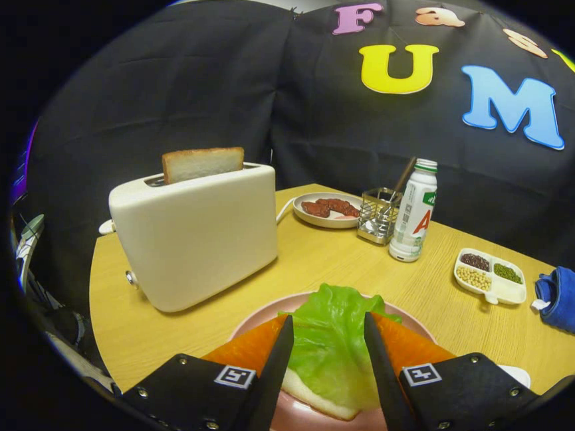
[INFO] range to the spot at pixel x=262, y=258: 32.8 cm
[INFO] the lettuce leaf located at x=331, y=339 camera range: 15.2 cm
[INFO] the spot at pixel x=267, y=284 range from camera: 31.1 cm
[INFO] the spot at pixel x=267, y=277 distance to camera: 32.6 cm
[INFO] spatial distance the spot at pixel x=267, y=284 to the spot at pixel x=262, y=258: 4.6 cm
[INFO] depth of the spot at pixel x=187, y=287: 24.1 cm
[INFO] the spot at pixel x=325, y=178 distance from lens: 92.5 cm
